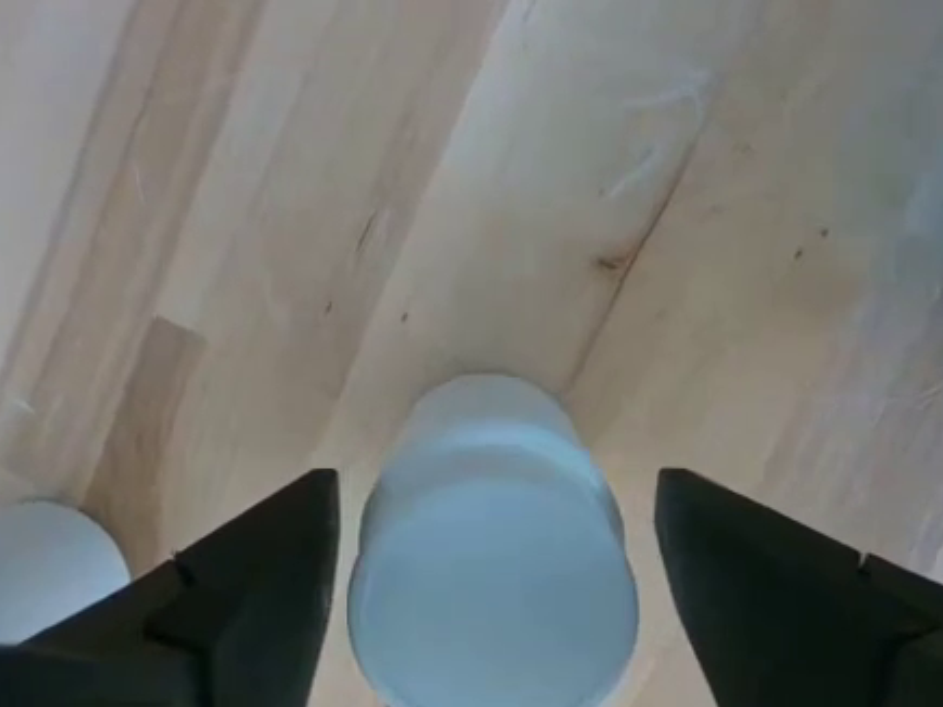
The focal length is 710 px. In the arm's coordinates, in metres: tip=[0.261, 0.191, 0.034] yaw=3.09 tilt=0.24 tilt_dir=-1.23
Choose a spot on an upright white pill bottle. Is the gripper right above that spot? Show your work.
Upright white pill bottle: pixel (495, 569)
Spot straight below the gripper: (516, 503)
Gap right in the picture: about -0.003 m
Gap up in the picture: about -0.001 m
Picture right, in the arm's axes = (cos(yaw), sin(yaw)) = (cos(3.09), sin(3.09)) = (-0.999, 0.052)
Picture up, in the arm's axes = (-sin(yaw), cos(yaw)) = (-0.052, -0.999)
Move = gap right * picture right + gap up * picture up = -0.003 * (-0.999, 0.052) + (-0.001) * (-0.052, -0.999) = (0.003, 0.001) m
New position = tip + move = (0.261, 0.191) + (0.003, 0.001) = (0.264, 0.192) m
Distance to move = sqrt(0.003^2 + 0.001^2) = 0.003 m
Lined up (within 0.02 m)? 0.003 < 0.02, so yes
